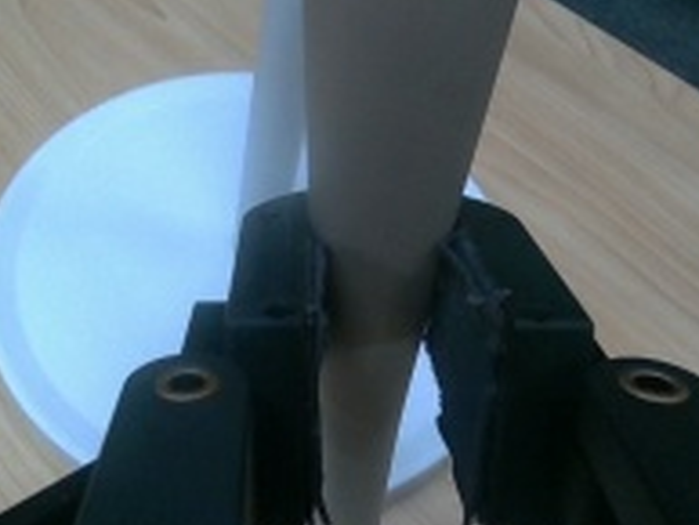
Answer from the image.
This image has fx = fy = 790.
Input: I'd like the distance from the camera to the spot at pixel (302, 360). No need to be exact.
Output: 8 cm.
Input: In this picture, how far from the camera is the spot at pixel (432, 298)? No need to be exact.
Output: 10 cm.
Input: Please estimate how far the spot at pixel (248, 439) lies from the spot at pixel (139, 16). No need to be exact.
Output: 38 cm.
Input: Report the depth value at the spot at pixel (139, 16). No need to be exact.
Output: 40 cm.
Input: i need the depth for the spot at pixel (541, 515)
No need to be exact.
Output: 8 cm.
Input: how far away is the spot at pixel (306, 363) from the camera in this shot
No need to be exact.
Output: 8 cm.
